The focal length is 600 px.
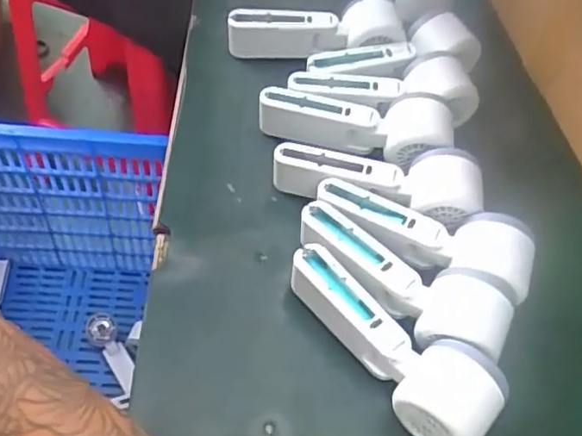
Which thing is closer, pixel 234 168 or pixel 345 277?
pixel 345 277

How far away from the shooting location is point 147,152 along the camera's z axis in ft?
3.12

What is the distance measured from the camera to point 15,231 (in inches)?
45.18

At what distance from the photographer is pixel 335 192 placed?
46.5 centimetres

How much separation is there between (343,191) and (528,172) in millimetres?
232

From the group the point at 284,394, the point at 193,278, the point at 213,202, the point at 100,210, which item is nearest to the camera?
the point at 284,394

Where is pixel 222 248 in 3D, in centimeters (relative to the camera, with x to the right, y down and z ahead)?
(-5.5, 2.5, 48.4)

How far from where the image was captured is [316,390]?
41.3cm

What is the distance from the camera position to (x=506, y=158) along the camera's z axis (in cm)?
60.5

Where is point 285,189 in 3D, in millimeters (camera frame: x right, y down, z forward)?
(-4, -24, 501)

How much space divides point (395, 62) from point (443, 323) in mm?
262

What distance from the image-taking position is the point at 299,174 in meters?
0.49

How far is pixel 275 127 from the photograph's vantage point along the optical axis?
520 millimetres

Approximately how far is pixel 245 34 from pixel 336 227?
9.27 inches

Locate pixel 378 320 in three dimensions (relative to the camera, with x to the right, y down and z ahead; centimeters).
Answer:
(5.8, 6.8, 40.1)

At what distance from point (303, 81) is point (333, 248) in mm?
172

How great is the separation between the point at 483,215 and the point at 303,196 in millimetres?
141

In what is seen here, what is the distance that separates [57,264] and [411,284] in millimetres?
996

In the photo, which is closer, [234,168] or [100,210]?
[234,168]

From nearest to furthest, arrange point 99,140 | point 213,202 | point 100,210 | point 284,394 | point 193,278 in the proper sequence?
1. point 284,394
2. point 193,278
3. point 213,202
4. point 99,140
5. point 100,210

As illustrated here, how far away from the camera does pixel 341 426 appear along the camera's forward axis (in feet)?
1.31

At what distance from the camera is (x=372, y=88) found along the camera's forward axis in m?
0.54

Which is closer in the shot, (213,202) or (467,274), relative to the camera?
(467,274)
